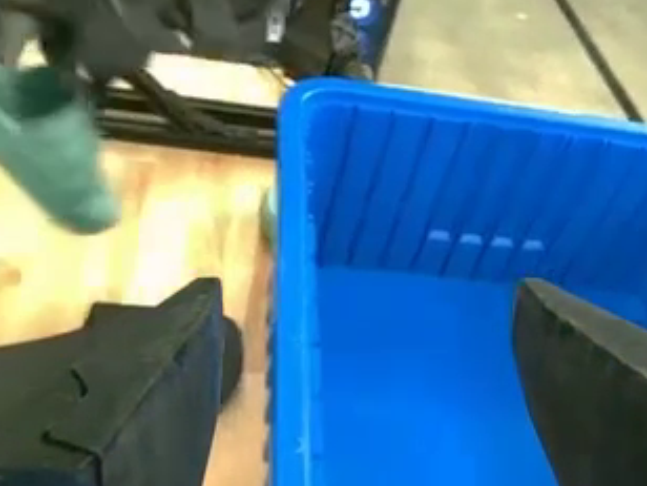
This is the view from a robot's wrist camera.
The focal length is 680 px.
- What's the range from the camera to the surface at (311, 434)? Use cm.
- Estimated at 33.6 cm.
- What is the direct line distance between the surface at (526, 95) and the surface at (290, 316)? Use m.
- Best guess: 2.516 m.
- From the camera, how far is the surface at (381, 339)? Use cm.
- Approximately 61.8 cm.
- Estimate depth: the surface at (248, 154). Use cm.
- Approximately 76.8 cm.
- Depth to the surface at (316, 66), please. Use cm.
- 66.0 cm.
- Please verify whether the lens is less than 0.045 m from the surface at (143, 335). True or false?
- False
